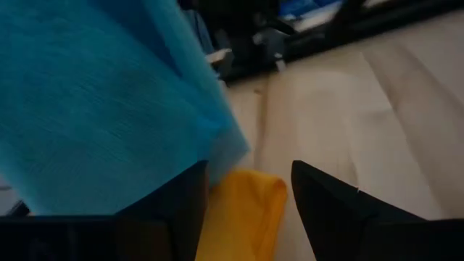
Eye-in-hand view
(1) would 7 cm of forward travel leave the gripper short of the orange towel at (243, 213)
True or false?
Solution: false
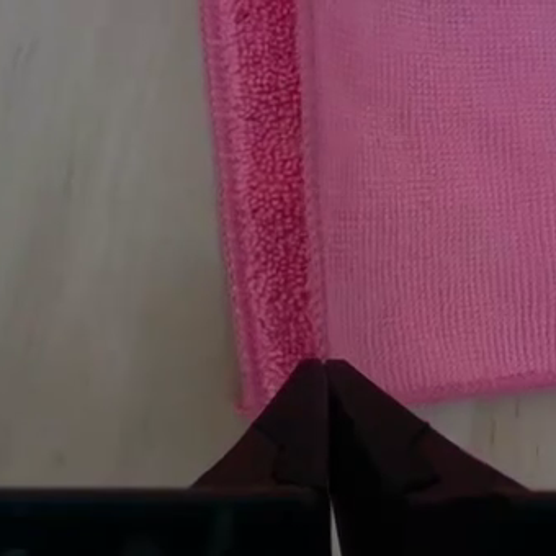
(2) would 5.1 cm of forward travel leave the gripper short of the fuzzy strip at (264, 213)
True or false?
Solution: false
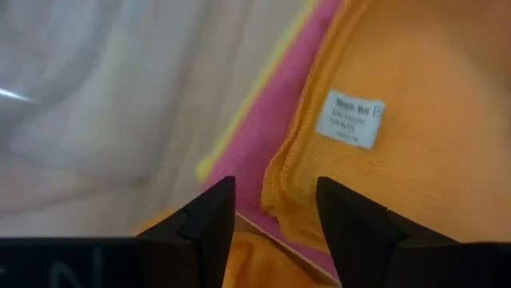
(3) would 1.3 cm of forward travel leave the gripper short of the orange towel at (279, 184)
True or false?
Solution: true
